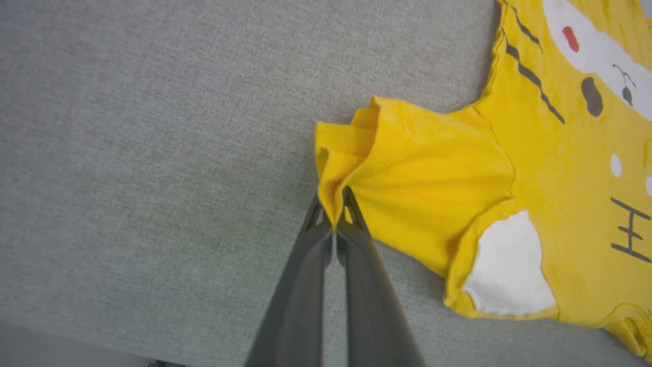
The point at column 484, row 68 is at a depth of 17.2 cm.
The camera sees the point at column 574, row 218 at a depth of 18.0 cm.
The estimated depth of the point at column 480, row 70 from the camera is 17.1 cm.
